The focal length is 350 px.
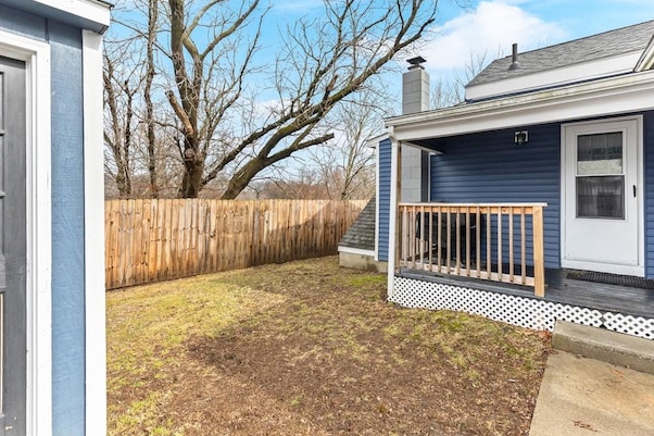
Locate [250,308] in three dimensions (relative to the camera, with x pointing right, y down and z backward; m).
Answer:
(-1.07, 1.26, -4.95)

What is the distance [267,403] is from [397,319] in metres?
2.18

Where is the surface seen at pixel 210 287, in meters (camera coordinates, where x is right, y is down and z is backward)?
(-2.02, 1.20, -6.09)

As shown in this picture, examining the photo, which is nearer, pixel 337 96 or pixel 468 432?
pixel 468 432

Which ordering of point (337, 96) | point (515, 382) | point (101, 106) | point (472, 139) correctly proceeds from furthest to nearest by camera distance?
1. point (337, 96)
2. point (472, 139)
3. point (515, 382)
4. point (101, 106)

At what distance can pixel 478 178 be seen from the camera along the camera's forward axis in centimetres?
609

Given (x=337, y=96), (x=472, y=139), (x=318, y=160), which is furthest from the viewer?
(x=318, y=160)

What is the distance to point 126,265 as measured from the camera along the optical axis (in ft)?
20.4

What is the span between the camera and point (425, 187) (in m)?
6.68

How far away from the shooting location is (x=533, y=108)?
3889mm

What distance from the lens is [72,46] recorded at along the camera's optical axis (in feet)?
6.23

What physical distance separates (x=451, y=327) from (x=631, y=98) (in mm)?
2869

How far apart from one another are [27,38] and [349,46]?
8811 millimetres

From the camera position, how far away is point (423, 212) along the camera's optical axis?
4793mm

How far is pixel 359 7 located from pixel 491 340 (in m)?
9.10

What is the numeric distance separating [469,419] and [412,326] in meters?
1.68

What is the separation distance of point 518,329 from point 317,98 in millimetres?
7665

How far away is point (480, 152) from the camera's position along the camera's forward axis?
6.02 meters

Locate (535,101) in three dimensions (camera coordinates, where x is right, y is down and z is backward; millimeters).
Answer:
(2261, -1266, -3837)

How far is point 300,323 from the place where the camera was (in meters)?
4.27

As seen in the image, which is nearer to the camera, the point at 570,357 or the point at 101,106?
the point at 101,106

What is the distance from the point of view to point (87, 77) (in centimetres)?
195
